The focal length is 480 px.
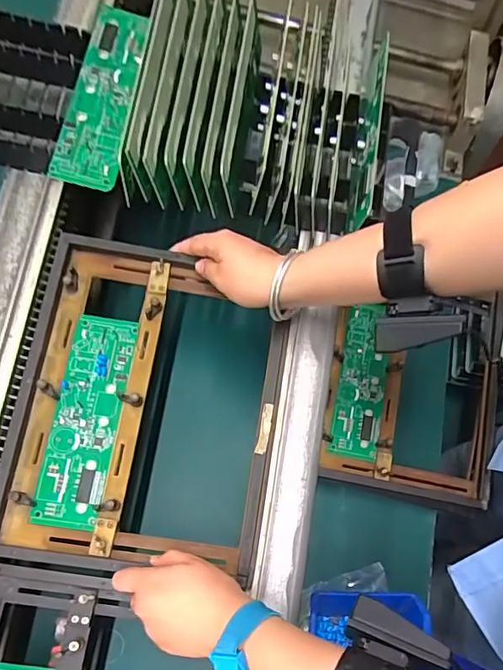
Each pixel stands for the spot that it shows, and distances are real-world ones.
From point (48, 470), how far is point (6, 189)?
0.271m

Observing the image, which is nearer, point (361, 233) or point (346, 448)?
point (361, 233)

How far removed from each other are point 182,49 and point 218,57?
3.3cm

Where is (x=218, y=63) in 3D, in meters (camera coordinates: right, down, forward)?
(-0.023, -0.221, 0.529)

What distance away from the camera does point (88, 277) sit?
501 mm

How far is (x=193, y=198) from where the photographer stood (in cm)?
49.0

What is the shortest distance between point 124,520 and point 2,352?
7.20 inches

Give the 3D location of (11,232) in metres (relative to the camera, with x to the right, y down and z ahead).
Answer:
(-0.215, -0.075, 0.509)

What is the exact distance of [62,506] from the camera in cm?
40.1

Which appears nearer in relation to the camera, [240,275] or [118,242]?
[240,275]

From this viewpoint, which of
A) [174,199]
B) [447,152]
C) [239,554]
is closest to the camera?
[239,554]

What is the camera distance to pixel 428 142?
716 millimetres

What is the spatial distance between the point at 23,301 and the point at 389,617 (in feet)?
1.371

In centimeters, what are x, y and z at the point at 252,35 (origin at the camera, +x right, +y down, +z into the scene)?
(0.7, -24.8, 54.1)

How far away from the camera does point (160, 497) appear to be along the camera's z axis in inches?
19.79

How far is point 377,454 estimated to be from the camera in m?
0.517

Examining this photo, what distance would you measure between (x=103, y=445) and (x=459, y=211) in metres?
0.332

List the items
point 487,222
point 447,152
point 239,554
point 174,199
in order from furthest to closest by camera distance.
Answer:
1. point 447,152
2. point 174,199
3. point 239,554
4. point 487,222

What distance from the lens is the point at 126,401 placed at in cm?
43.9

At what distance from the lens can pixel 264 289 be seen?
439 millimetres

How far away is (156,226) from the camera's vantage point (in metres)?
0.505

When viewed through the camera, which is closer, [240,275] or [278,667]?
[278,667]

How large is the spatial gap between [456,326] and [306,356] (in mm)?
142
